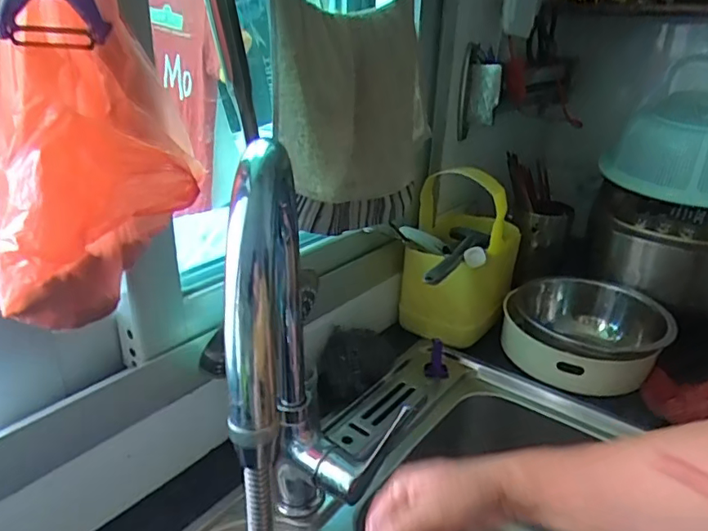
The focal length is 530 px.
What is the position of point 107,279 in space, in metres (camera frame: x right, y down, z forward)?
(-0.186, 0.011, 0.403)

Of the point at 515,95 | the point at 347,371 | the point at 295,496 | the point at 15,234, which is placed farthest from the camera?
the point at 515,95

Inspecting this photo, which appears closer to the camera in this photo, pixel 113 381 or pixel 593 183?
pixel 113 381

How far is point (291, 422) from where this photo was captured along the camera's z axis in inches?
18.82

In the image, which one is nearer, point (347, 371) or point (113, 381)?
point (113, 381)

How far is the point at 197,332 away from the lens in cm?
53.3

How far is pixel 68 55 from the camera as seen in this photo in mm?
362

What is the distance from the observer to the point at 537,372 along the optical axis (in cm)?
70.4

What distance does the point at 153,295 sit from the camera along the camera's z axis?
1.585 ft

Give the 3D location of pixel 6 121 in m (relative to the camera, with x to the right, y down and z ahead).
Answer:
(-0.229, -0.095, 0.351)

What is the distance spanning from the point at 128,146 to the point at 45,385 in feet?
0.822

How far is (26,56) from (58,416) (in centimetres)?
27.1

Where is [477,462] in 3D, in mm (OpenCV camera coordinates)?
(95, 151, 408)

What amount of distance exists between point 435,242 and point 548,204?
0.193 m

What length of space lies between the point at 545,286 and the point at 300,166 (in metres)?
0.449

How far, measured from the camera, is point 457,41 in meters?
0.678

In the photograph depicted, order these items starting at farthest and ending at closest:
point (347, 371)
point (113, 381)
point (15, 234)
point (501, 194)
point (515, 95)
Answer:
1. point (515, 95)
2. point (501, 194)
3. point (347, 371)
4. point (113, 381)
5. point (15, 234)

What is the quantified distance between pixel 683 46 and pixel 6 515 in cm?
155.0

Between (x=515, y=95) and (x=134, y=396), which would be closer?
(x=134, y=396)

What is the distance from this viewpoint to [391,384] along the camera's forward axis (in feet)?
2.242

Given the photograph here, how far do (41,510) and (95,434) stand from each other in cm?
7.1

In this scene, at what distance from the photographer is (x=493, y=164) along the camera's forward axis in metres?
0.888

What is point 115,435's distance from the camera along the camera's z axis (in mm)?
484
